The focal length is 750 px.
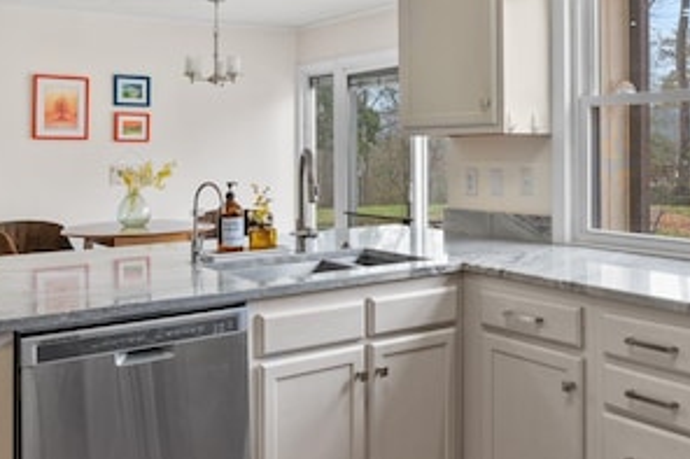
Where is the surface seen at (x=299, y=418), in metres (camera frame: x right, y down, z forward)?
(-0.14, 0.54, 2.23)

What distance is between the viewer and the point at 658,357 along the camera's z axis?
2052 mm

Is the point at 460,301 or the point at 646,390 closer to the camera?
the point at 646,390

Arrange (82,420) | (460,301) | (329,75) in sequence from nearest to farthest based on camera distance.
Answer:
(82,420), (460,301), (329,75)

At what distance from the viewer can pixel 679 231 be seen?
278 cm

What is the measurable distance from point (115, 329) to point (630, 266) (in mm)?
1659

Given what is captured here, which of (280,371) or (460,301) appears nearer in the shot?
(280,371)

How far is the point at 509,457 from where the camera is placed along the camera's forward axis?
249cm

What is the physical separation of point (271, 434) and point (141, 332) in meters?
0.53

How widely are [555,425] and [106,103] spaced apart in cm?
442

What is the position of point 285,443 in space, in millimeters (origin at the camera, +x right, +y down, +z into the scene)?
(-174, 604, 2206)

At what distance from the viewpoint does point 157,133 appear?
592 cm

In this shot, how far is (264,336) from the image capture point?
2.13 m

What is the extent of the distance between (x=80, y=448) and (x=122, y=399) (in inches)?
5.5

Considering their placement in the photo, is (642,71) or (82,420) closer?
(82,420)

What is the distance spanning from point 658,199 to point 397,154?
299 centimetres

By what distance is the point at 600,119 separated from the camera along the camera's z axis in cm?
304

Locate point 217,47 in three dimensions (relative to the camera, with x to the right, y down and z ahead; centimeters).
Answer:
(-106, -152, 603)

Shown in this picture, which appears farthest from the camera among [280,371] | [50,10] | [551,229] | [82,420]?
[50,10]

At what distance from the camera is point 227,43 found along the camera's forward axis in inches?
246

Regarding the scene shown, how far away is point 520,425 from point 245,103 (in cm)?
452

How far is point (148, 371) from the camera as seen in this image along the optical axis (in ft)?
6.23

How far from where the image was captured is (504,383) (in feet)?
8.11
